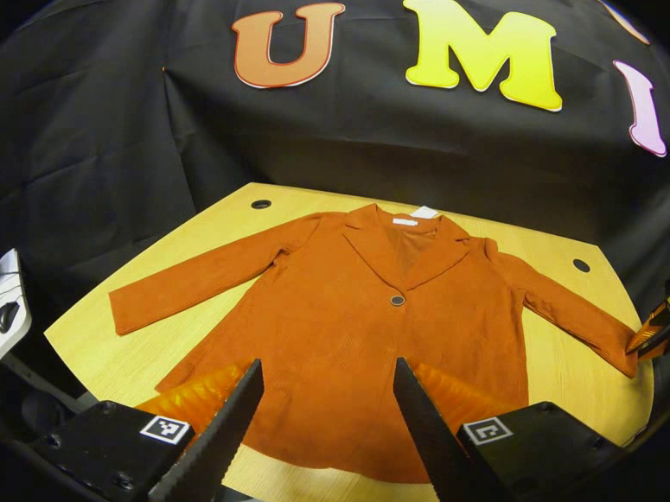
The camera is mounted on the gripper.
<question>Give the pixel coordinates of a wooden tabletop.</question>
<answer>column 130, row 349</answer>
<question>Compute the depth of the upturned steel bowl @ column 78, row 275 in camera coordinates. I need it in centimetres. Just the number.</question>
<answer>No upturned steel bowl in this image.</answer>
